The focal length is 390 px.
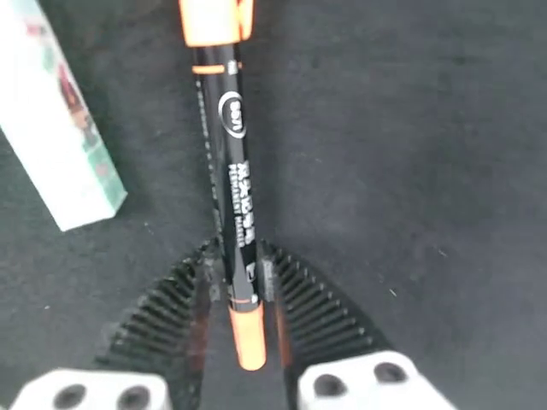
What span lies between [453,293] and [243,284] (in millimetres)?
92

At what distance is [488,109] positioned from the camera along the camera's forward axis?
0.421 feet

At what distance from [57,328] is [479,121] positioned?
16.4cm

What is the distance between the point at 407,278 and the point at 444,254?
0.017 meters

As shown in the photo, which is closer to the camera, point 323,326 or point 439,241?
point 323,326

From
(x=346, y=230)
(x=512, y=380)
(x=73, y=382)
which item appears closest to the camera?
(x=73, y=382)

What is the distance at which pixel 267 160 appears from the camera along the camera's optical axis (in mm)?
126

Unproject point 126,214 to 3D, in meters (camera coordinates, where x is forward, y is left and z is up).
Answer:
(0.128, 0.047, -0.005)

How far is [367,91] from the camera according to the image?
121mm

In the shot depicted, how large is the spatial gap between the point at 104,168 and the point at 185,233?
3.5 centimetres

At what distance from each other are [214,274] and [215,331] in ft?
0.151

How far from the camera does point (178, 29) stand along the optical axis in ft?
0.356

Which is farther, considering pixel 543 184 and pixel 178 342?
pixel 543 184

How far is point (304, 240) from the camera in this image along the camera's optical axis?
0.461 ft

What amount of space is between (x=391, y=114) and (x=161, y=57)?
0.239 feet

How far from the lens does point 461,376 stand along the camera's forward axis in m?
0.178

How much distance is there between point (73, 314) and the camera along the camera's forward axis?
0.460 ft

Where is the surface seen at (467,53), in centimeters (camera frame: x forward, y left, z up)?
(12.0, -6.1, 4.5)

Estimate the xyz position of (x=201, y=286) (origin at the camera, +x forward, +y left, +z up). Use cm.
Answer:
(10.9, 1.9, -2.5)

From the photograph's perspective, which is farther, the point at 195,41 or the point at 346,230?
the point at 346,230

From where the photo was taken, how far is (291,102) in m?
0.120

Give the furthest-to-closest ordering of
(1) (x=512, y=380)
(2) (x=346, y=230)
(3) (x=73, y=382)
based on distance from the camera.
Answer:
(1) (x=512, y=380)
(2) (x=346, y=230)
(3) (x=73, y=382)

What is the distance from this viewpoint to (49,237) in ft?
0.419
